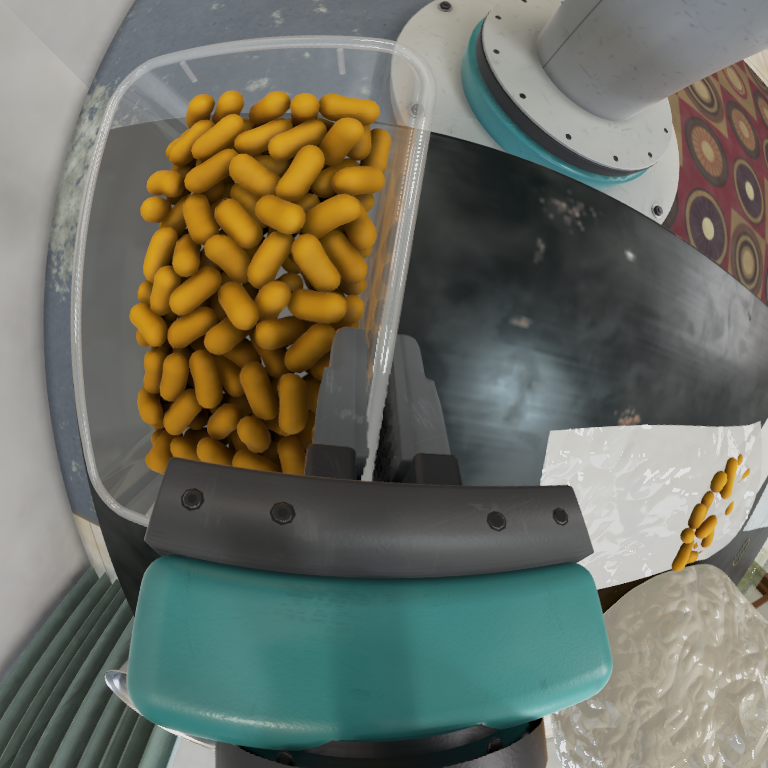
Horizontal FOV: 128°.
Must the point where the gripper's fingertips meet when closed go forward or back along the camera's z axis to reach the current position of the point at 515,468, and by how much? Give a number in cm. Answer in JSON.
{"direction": "forward", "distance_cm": 5.5}

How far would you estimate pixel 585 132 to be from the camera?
29.7 centimetres

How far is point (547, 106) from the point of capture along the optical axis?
28.9 cm

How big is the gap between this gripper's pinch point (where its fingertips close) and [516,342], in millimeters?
83

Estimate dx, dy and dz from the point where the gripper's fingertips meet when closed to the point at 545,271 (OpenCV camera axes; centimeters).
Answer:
(8.8, -5.2, 2.6)

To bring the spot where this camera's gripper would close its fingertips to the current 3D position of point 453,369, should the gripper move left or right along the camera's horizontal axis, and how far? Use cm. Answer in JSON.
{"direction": "right", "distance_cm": 4.1}

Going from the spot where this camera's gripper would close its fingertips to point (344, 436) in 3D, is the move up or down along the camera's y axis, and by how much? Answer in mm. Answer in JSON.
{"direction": "down", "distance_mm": 18}

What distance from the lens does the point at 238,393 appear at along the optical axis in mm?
138

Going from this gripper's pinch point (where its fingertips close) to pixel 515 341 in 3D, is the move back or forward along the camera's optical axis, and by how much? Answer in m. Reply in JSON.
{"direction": "forward", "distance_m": 0.035}

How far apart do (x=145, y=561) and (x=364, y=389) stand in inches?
10.35

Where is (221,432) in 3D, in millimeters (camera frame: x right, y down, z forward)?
(-71, 21, 139)

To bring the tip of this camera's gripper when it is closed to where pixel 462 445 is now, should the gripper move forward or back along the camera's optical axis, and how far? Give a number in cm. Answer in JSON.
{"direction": "forward", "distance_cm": 5.0}

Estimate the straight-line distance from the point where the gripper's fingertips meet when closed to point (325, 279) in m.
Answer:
0.038

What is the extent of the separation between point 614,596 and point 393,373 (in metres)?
0.321

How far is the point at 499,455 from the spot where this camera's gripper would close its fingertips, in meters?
0.099

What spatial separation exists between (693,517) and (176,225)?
1.194ft

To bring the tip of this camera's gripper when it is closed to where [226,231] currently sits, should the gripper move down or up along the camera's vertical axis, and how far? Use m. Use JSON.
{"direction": "up", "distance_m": 0.055}

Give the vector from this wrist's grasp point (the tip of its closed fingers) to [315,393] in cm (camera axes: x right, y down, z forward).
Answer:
(-2.3, 0.9, 1.0)

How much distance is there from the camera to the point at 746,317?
0.530ft

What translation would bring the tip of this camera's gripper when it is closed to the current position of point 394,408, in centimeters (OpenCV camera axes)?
(0.9, 1.2, -3.4)
